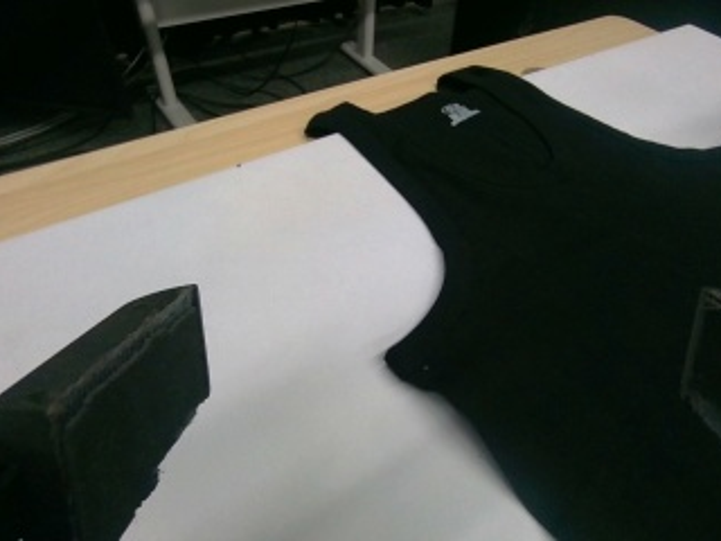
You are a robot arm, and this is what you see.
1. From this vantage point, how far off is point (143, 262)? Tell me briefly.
In this image, the depth of point (143, 262) is roughly 29.1cm.
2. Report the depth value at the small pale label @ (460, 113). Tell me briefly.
The small pale label @ (460, 113) lies at roughly 40.6cm from the camera.
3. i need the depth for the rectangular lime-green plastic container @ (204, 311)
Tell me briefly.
No rectangular lime-green plastic container in view, so I can't say.
